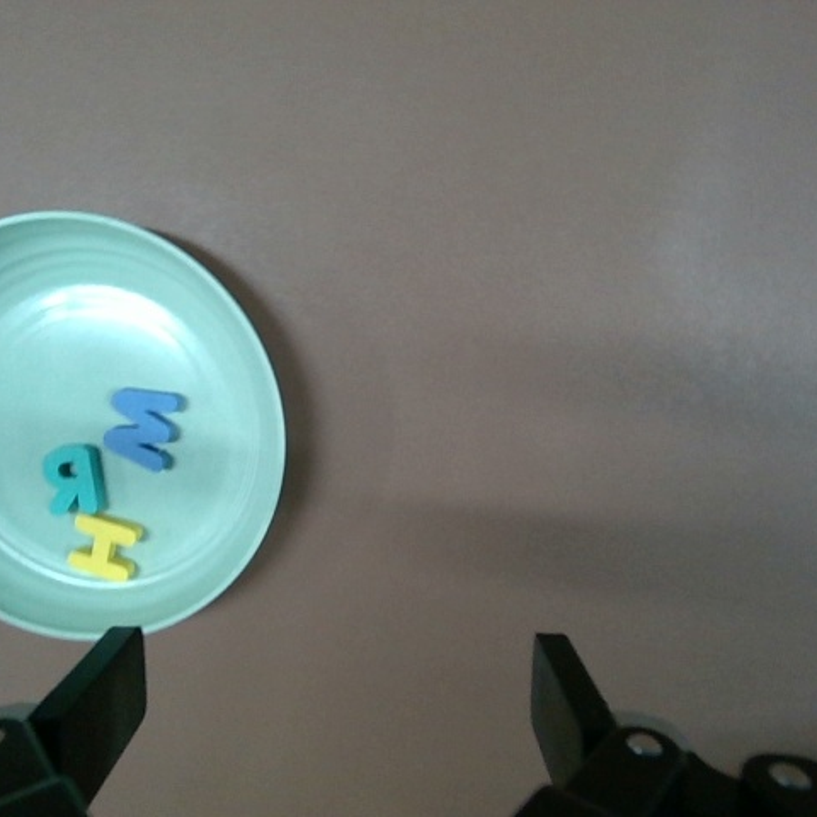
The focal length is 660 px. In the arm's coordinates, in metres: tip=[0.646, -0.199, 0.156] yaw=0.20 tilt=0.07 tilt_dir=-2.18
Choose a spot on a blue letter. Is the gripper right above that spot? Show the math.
Blue letter: at (147, 426)
Going straight down, the gripper lands at: (376, 498)
Error right in the picture ≈ -0.109 m
Error up in the picture ≈ 0.038 m
Picture right, in the arm's axes = (cos(yaw), sin(yaw)) = (cos(0.20), sin(0.20)) = (0.980, 0.199)
Picture up, in the arm's axes = (-sin(yaw), cos(yaw)) = (-0.199, 0.980)
Move = error right · picture right + error up · picture up = -0.109 · (0.980, 0.199) + 0.038 · (-0.199, 0.980) = (-0.114, 0.016) m
New position = tip + move = (0.646, -0.199) + (-0.114, 0.016) = (0.532, -0.183) m
Length of the move = √((-0.114)² + 0.016²) = 0.115 m
Lined up (within 0.02 m)? 0.115 ≥ 0.02, so no
